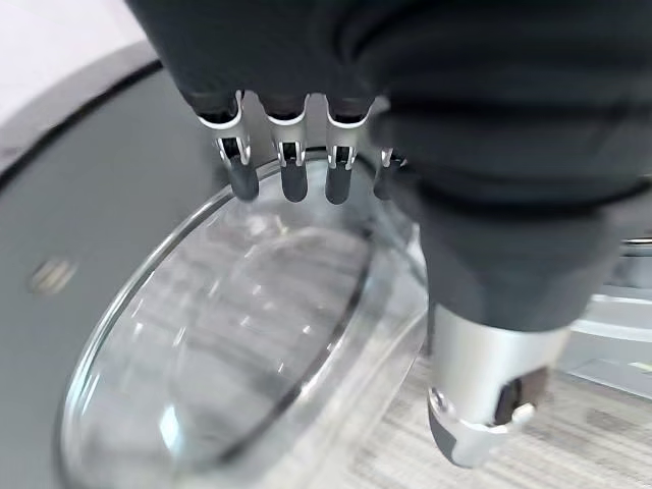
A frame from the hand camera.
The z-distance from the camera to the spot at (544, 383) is 7.9 cm.
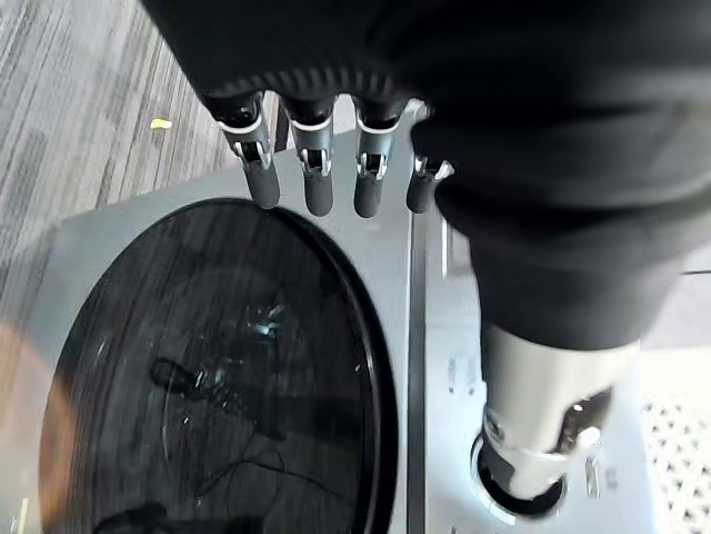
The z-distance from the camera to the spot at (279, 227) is 35.2 cm.
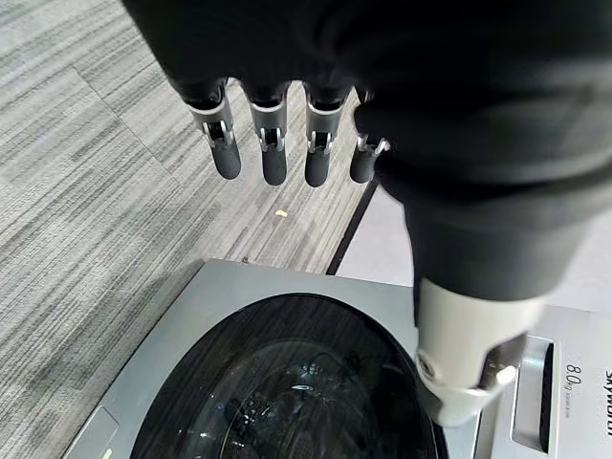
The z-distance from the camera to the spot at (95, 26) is 55.5 cm.
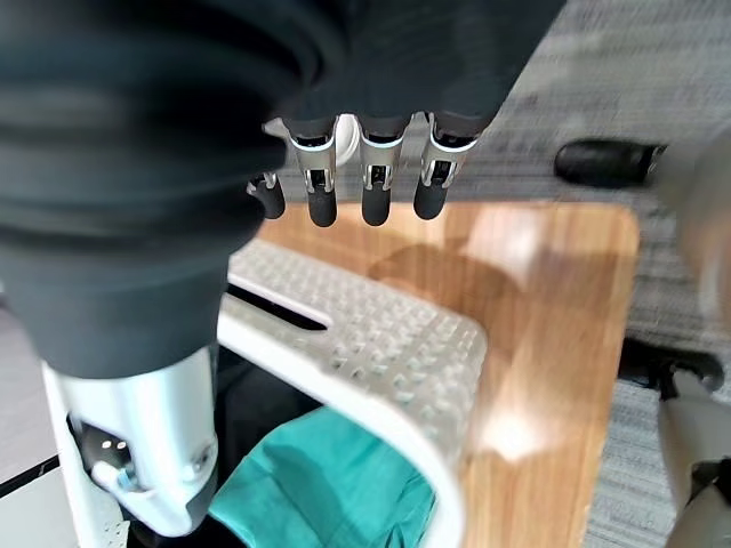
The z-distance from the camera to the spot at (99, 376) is 6.0 cm.
